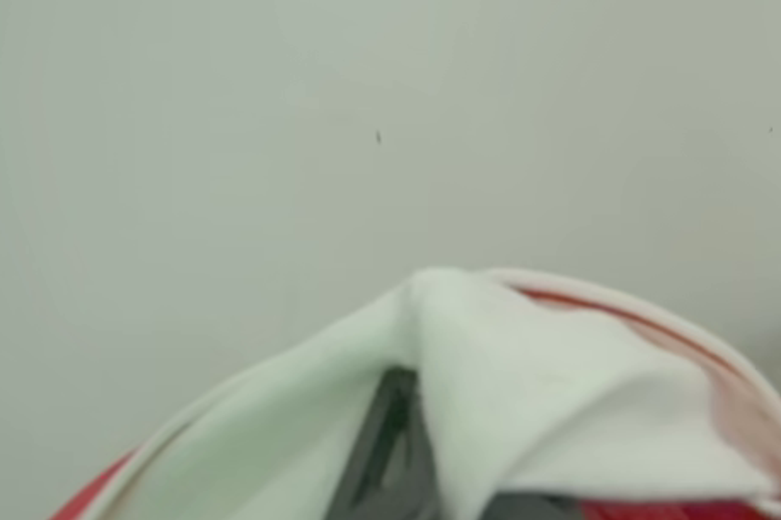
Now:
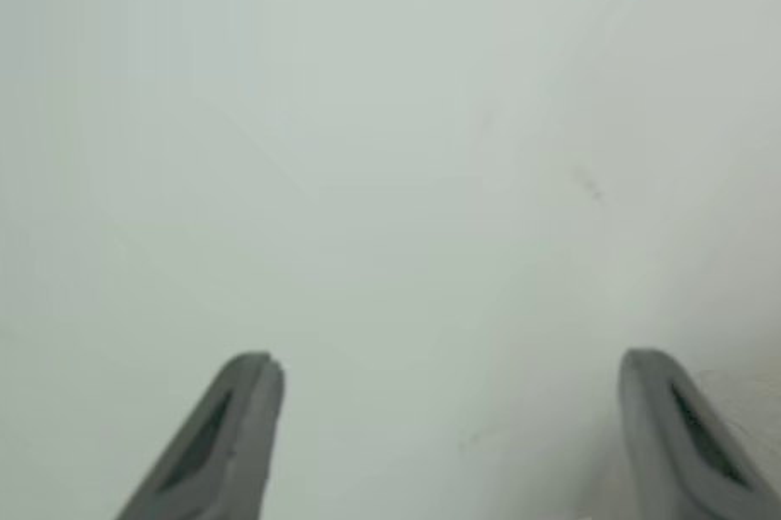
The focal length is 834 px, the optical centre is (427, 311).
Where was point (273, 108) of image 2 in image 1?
[85, 343]
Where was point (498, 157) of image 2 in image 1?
[315, 330]
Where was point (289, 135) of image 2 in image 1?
[106, 363]
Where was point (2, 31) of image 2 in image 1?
out of view
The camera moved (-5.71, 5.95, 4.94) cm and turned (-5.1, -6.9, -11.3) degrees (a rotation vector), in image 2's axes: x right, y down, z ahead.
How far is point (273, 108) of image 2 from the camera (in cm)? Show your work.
Match in image 1: (85, 343)
Lens distortion: small
Corrected for the turn = (85, 343) rotated by (5.1, 6.9, 11.3) degrees = (203, 214)
Parallax in y = 214 - 108 = 106 px
Pixels from centre = 214 - 311 = -97 px
Depth = (focal length × move down - pixels from centre × move ahead) / parallax = (834 × 5.95 - (-97) × 4.94) / 106 = (4962.3 - (-479.18)) / 106 = 5441.48 / 106 = 51.3 cm
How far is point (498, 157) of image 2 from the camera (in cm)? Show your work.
Match in image 1: (315, 330)
Lens distortion: small
Corrected for the turn = (315, 330) rotated by (5.1, 6.9, 11.3) degrees = (421, 244)
Parallax in y = 244 - 157 = 87 px
Pixels from centre = 244 - 311 = -67 px
Depth = (focal length × move down - pixels from centre × move ahead) / parallax = (834 × 5.95 - (-67) × 4.94) / 87 = (4962.3 - (-330.98)) / 87 = 5293.28 / 87 = 60.8 cm
